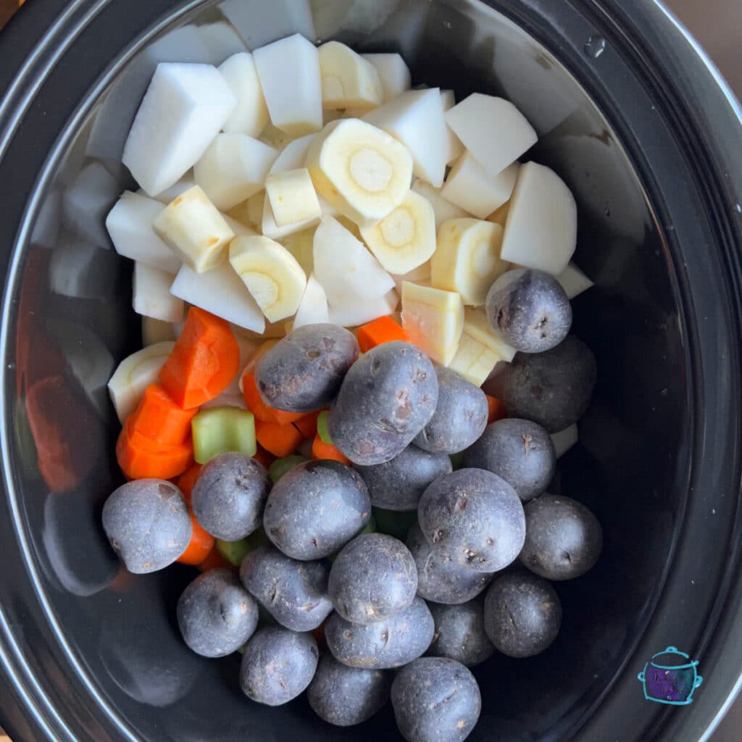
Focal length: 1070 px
Question: Compute the depth of the whole baby potato at <383, 403> in camera coordinates. No need to be exact.
Answer: 384 mm

Question: i need the depth for the carrot slice at <201, 361>
No need to be exact.
Answer: 426 mm

Question: Camera-to-green celery piece at <222, 432> range? No need to be exact.
Answer: 443 mm

Question: The white vegetable chunk at <176, 124> is less than 200 mm from camera, true?
Answer: No

Question: Please determine how far apart the spot at pixel <311, 487> and the white vegetable chunk at <176, 124> are. No need to be exact.
Answer: 146 mm

Question: How far is the spot at pixel <187, 293> from me, looking through this camera? No need to be exact.
Answer: 432 mm

Question: what depth is the spot at pixel <474, 348> at
No need to be exact.
Answer: 448 mm

